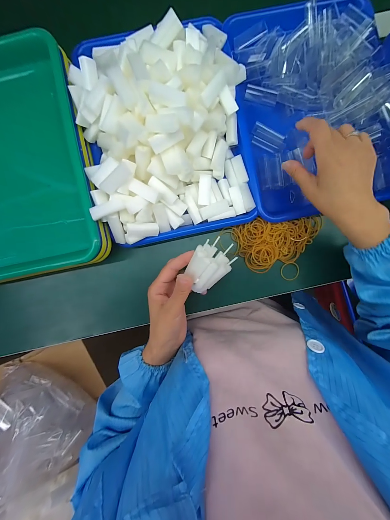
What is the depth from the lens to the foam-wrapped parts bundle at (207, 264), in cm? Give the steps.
Opposite edges: (193, 279), (233, 243)
True size parallel to the image plane ≈ 7.0 cm
Size in the image = sqrt((233 - 193)^2 + (279 - 243)^2) = 54 px
Focal length ≈ 210 px
Distance = focal length * true size / size in the image = 210 * 7.0 / 54 = 27.2 cm
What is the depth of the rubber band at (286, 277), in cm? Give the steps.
Opposite edges: (280, 271), (299, 271)
True size parallel to the image plane ≈ 3.4 cm
Size in the image = 299 - 280 = 19 px
Distance = focal length * true size / size in the image = 210 * 3.4 / 19 = 37.6 cm
